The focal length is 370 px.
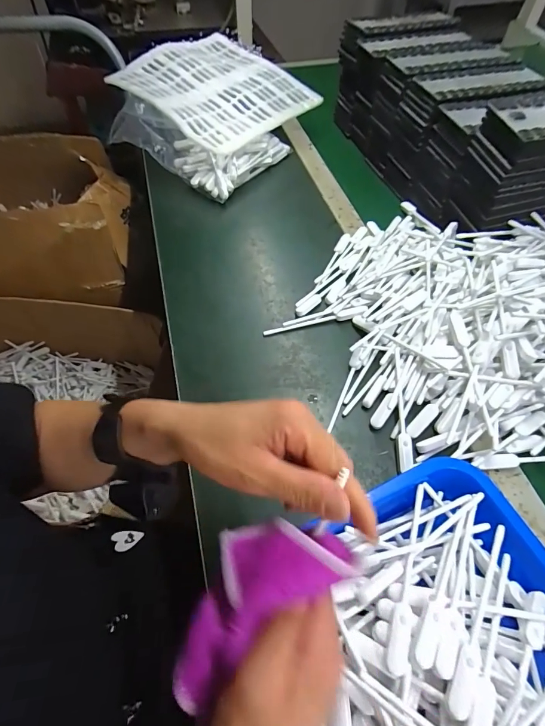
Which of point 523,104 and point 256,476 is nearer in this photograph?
point 256,476

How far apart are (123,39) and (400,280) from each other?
1139mm

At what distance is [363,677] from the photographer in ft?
0.841

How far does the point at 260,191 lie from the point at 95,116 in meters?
0.990

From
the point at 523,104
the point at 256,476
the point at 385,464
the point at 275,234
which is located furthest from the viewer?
the point at 275,234

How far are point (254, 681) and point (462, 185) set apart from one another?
60.1cm

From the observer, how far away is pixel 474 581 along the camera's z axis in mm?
322

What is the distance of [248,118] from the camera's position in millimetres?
673

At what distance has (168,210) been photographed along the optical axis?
64.8 centimetres

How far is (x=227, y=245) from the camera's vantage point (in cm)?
58.4

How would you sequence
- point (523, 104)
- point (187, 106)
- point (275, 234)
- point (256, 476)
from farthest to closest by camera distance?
point (187, 106) → point (275, 234) → point (523, 104) → point (256, 476)

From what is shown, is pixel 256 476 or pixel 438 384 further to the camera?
pixel 438 384

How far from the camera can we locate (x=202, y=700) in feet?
0.630

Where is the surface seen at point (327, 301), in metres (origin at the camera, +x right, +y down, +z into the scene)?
(0.077, -0.087, 0.515)

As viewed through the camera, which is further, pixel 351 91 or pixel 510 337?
pixel 351 91

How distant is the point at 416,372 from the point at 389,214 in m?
0.353

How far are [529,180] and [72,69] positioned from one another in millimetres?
1310

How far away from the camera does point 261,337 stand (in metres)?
0.487

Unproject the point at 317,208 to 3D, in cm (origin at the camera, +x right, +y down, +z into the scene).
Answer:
(7.7, -26.4, 62.7)

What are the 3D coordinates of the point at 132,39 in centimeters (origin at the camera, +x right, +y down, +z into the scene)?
(-39.5, -91.6, 104.1)

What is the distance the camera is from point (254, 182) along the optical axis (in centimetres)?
67.4

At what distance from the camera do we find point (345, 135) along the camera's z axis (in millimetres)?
786

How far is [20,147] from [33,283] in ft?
1.205
